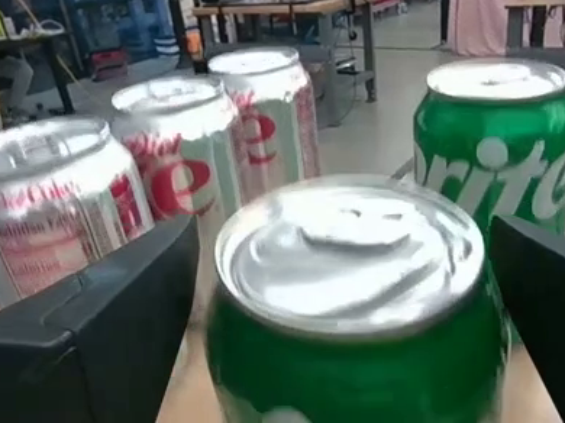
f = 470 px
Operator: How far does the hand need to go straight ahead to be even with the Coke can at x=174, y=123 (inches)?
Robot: 4.1 inches
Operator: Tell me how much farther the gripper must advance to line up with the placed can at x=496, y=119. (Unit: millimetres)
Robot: 69 millimetres
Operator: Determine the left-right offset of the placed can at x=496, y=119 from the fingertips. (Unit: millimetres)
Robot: right: 57 millimetres
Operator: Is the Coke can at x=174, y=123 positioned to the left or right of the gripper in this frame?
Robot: left
